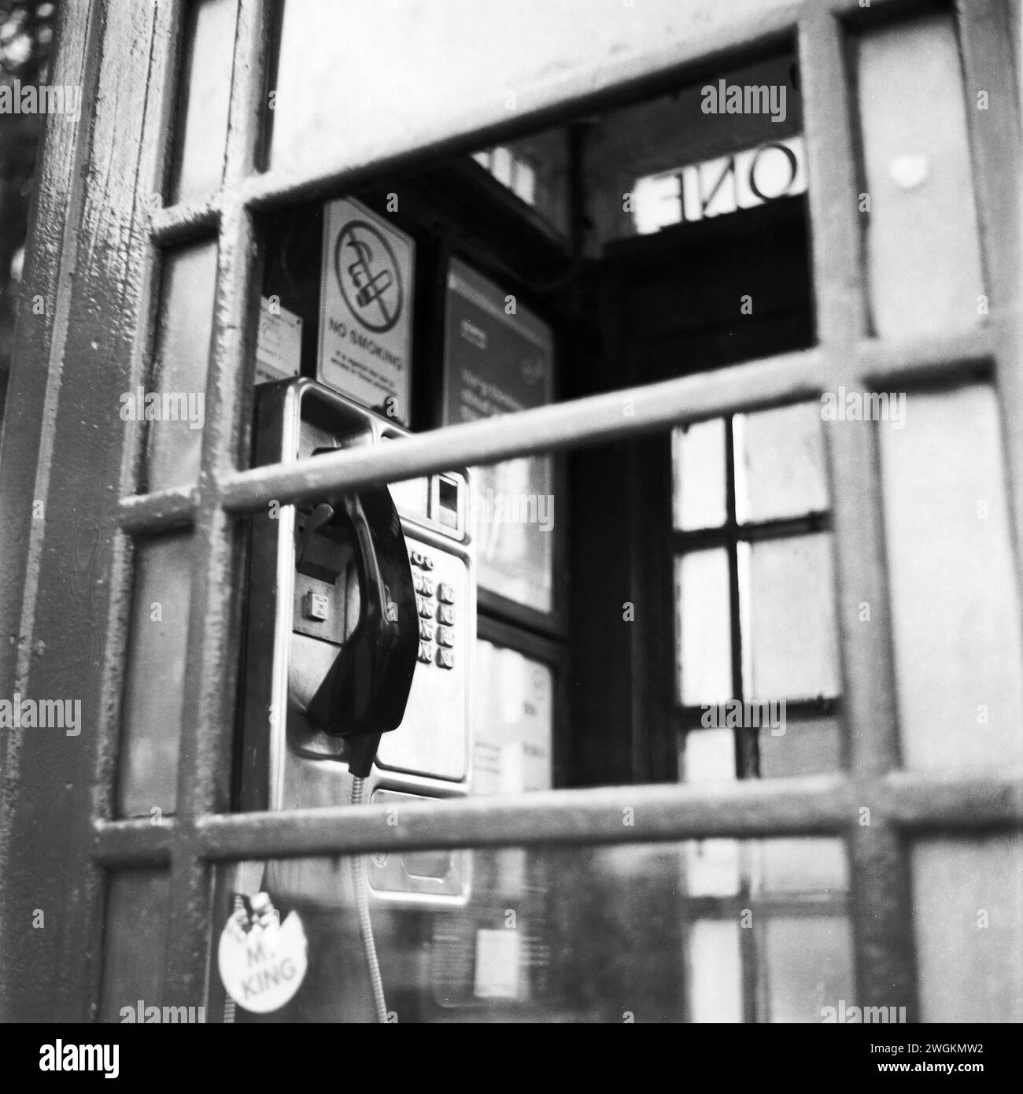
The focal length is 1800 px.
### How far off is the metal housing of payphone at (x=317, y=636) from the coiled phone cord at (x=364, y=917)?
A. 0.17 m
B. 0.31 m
B

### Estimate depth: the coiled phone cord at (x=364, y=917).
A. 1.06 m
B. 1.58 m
B

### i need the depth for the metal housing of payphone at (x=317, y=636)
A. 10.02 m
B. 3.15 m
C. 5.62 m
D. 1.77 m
D

